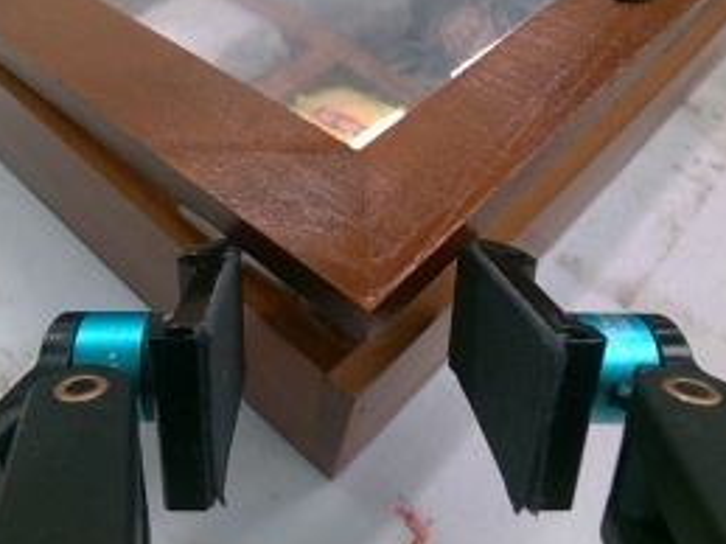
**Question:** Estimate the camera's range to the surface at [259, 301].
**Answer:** Approximately 10 cm.

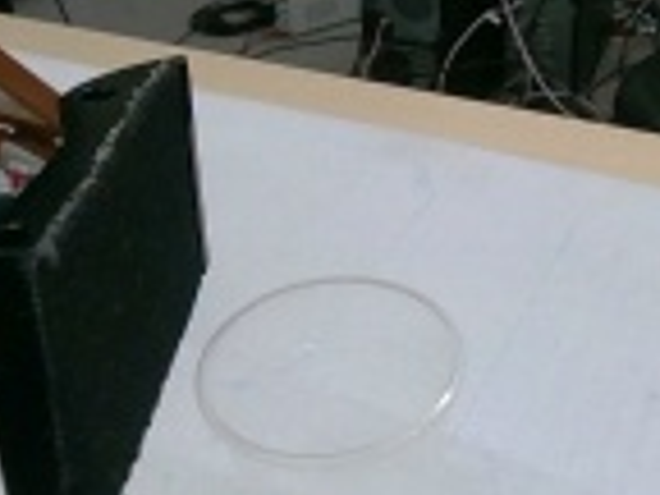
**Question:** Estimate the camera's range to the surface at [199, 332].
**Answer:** Approximately 43 cm.

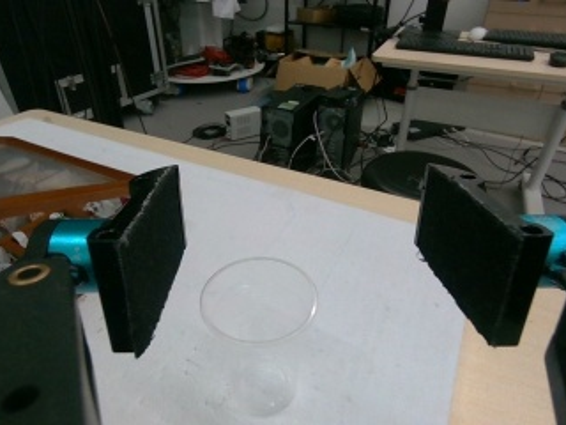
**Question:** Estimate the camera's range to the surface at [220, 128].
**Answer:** Approximately 241 cm.

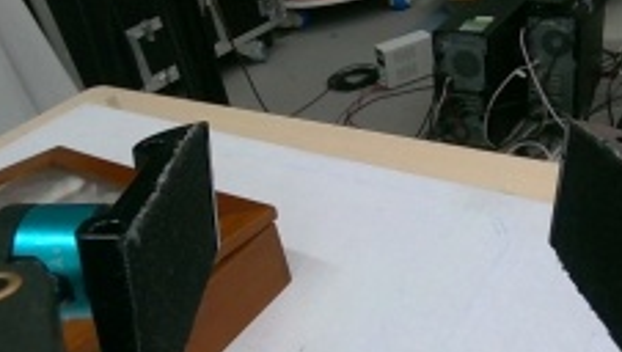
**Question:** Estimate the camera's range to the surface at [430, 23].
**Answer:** Approximately 273 cm.

